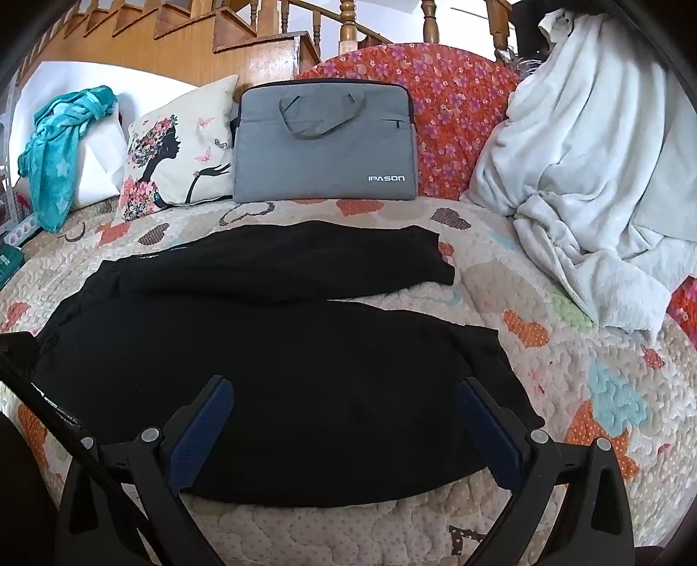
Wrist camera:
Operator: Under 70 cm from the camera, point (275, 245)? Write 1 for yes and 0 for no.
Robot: 1
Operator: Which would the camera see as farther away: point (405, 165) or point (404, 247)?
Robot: My answer is point (405, 165).
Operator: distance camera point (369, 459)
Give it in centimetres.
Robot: It's roughly 12.4 cm from the lens.
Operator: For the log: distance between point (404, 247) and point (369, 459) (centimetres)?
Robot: It comes to 22.8 cm.
